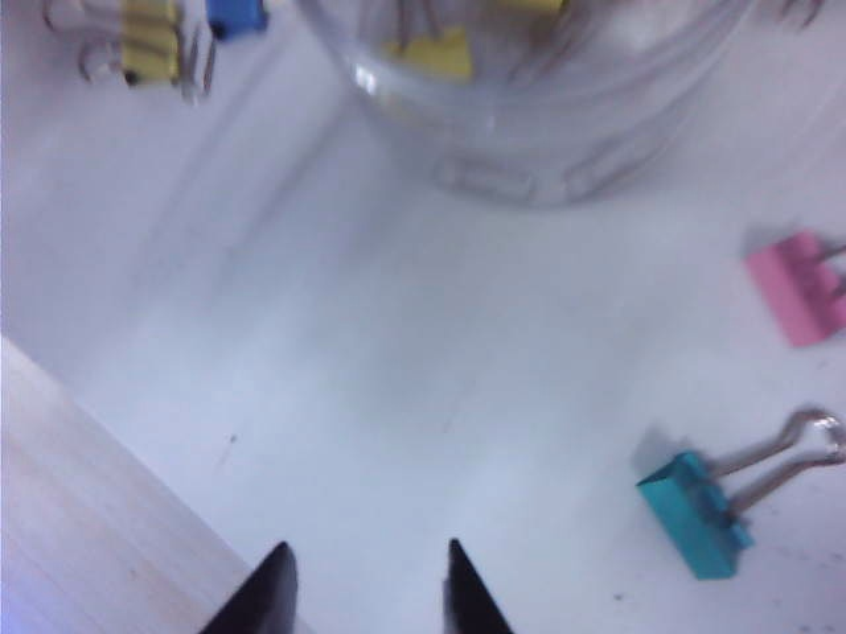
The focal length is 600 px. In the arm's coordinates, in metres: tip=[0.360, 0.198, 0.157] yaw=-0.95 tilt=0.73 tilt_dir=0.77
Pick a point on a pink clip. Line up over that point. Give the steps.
Pink clip: at (800, 289)
Going straight down, the gripper lands at: (433, 495)
Gap right in the image ≈ 0.089 m
Gap up in the image ≈ 0.053 m
Image right, in the arm's axes = (cos(yaw), sin(yaw)) = (cos(-0.95), sin(-0.95)) = (0.582, -0.813)
Image up, in the arm's axes = (-sin(yaw), cos(yaw)) = (0.813, 0.582)
Move = gap right * image right + gap up * image up = 0.089 * (0.582, -0.813) + 0.053 * (0.813, 0.582) = (0.095, -0.042) m
Goal = tip + move = (0.360, 0.198) + (0.095, -0.042) = (0.455, 0.156) m
Length of the move = sqrt(0.095^2 + (-0.042)^2) = 0.104 m
Lined up before the move (within 0.02 m)? 0.104 >= 0.02, so no
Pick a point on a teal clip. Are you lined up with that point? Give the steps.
Teal clip: at (694, 517)
Going straight down, the gripper lands at: (433, 495)
Gap right in the image ≈ 0.062 m
Gap up in the image ≈ 0.000 m
Image right, in the arm's axes = (cos(yaw), sin(yaw)) = (cos(-0.95), sin(-0.95)) = (0.582, -0.813)
Image up, in the arm's axes = (-sin(yaw), cos(yaw)) = (0.813, 0.582)
Move = gap right * image right + gap up * image up = 0.062 * (0.582, -0.813) + 0.000 * (0.813, 0.582) = (0.036, -0.050) m
Goal = tip + move = (0.360, 0.198) + (0.036, -0.050) = (0.396, 0.148) m
Length of the move = sqrt(0.036^2 + (-0.050)^2) = 0.062 m
Lined up (within 0.02 m)? 0.062 >= 0.02, so no
